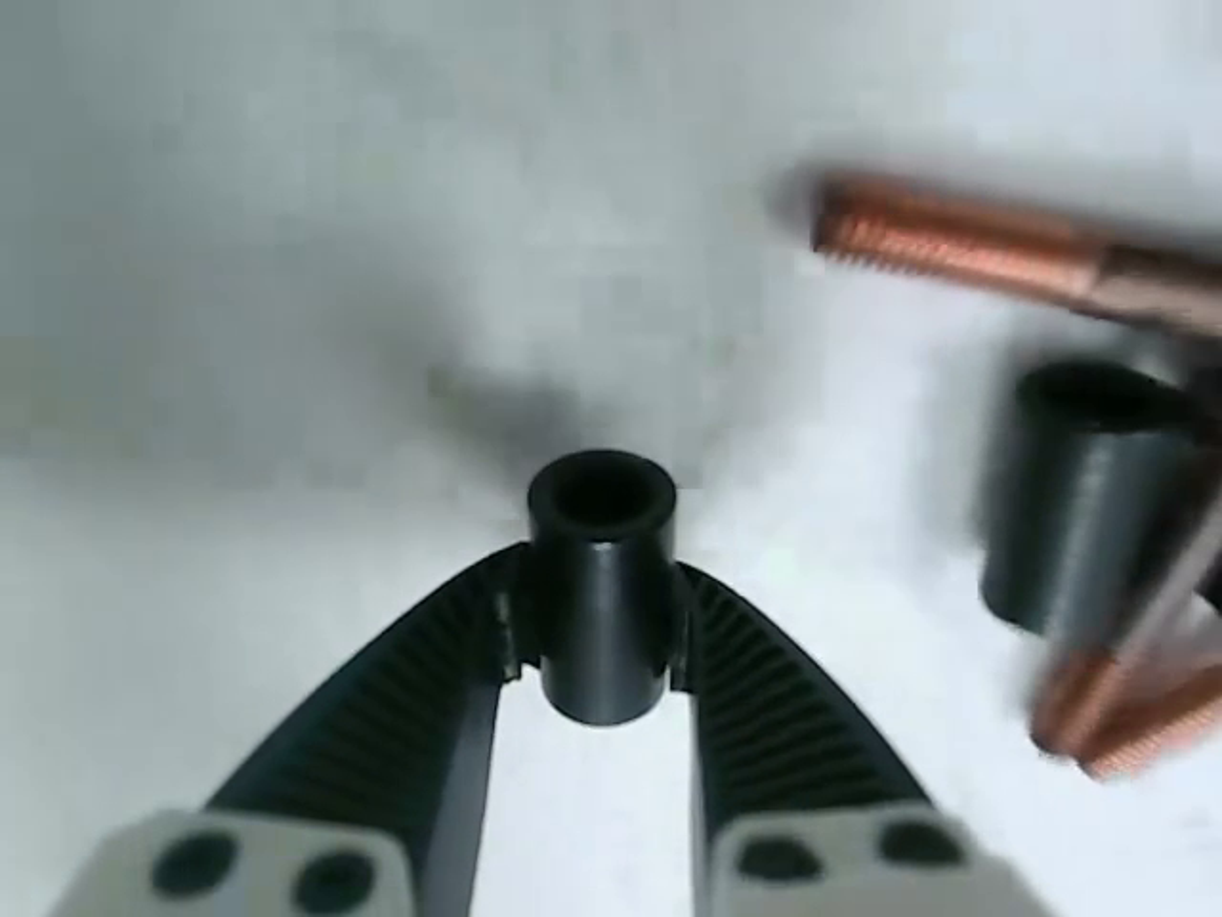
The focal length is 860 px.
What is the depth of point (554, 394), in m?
0.12
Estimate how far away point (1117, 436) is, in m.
0.10
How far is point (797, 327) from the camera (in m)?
0.11
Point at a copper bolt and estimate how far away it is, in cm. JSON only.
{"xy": [990, 247], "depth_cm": 9.9}
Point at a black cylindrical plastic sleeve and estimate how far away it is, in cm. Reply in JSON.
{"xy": [600, 564], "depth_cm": 10.9}
